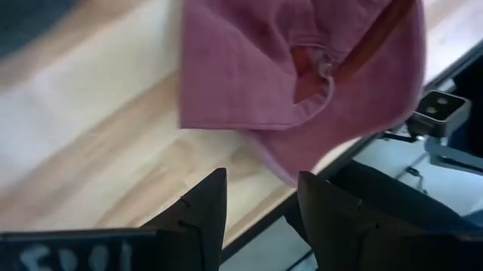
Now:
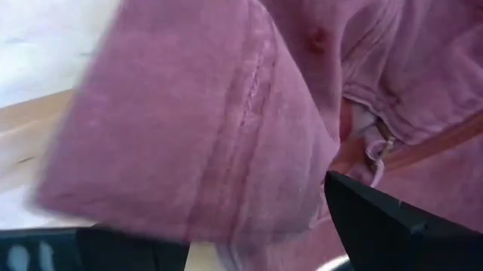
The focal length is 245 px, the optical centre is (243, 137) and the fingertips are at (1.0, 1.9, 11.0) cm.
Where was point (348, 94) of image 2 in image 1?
[301, 43]
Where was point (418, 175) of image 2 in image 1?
[361, 79]
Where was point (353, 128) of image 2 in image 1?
[312, 61]
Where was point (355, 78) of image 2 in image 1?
[300, 33]
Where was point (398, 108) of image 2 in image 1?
[332, 41]
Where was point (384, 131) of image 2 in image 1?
[329, 57]
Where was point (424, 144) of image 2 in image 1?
[351, 59]
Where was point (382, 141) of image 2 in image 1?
[326, 65]
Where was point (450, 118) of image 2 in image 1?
[353, 42]
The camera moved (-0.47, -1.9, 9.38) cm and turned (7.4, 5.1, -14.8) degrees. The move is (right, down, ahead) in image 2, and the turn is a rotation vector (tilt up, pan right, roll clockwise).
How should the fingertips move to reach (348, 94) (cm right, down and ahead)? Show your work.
In image 1: (301, 43)
Lens distortion: small
Corrected for the turn = (301, 43) rotated by (-7.4, -5.1, 14.8) degrees = (294, 93)
Shift in x = 294 - 348 = -54 px
Pixels from centre = 294 - 243 = 51 px
Depth = (focal length * move right - pixels from centre * move ahead) / shift = (245 * (-0.47) - 51 * 9.38) / (-54) = (-115.15 - 478.38) / (-54) = -593.53 / (-54) = 11.0 cm
Right of the camera = (x - centre x) * depth / focal length = (348 - 243) * 11.0 / 245 = 4.7 cm
Down from the camera = (y - centre y) * depth / focal length = (94 - 137) * 11.0 / 245 = -1.9 cm
Offset = (right, down, depth) - fingertips = (4.7, -1.9, 11.0) - (1.0, 1.9, 11.0) = (3.7, -3.8, 0.0) cm
Between the fingers? no
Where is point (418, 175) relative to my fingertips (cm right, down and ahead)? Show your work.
In image 1: (361, 79)
Lens distortion: small
Corrected for the turn = (361, 79) rotated by (-7.4, -5.1, 14.8) degrees = (340, 140)
Shift in x = 340 - 418 = -78 px
Pixels from centre = 340 - 243 = 97 px
Depth = (focal length * move right - pixels from centre * move ahead) / shift = (245 * (-0.47) - 97 * 9.38) / (-78) = (-115.15 - 909.86) / (-78) = -1025.01 / (-78) = 13.1 cm
Right of the camera: about 9.5 cm
Down from the camera: about 2.1 cm
Offset = (right, down, depth) - fingertips = (9.5, 2.1, 13.1) - (1.0, 1.9, 11.0) = (8.5, 0.2, 2.1) cm
Between the fingers? no
